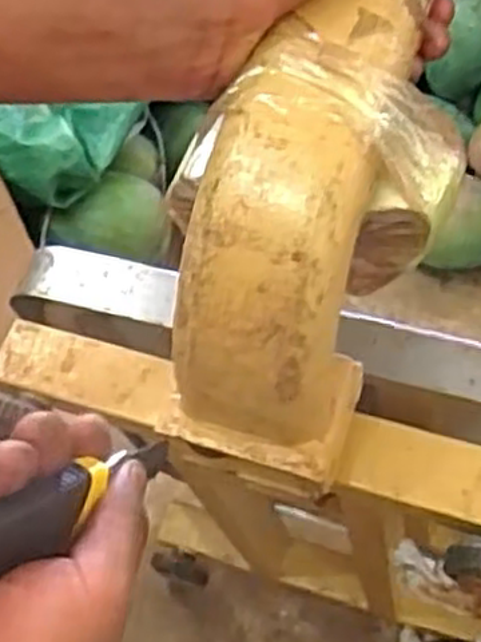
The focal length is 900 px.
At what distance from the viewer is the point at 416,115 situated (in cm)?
31.7

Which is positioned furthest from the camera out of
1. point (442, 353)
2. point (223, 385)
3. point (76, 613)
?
point (442, 353)

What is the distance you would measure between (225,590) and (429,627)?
0.494 feet

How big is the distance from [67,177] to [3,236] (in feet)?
0.25

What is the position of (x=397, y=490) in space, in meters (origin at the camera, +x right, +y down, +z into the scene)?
(0.062, 0.065, 0.367)

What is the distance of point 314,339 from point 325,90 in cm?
8.8

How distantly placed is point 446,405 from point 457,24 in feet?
2.40

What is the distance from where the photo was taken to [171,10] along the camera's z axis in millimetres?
307

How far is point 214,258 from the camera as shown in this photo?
0.31 metres

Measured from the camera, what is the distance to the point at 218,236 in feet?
1.01

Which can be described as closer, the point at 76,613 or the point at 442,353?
the point at 76,613

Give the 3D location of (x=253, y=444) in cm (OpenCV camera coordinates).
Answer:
(0.5, 4.5, 34.9)

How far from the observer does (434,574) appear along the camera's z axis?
372 millimetres

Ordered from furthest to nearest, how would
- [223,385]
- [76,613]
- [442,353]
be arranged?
1. [442,353]
2. [223,385]
3. [76,613]

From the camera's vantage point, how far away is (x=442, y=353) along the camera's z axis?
1.267ft

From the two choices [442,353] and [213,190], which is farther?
[442,353]

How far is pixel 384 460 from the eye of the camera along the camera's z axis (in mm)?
372

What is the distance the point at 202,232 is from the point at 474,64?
2.606ft

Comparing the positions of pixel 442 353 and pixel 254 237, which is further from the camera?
pixel 442 353

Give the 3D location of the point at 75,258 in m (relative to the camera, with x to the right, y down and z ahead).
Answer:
(-0.078, -0.030, 0.435)

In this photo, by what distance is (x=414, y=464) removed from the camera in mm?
370

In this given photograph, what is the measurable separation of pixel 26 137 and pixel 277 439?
22.04 inches

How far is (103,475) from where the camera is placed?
328mm
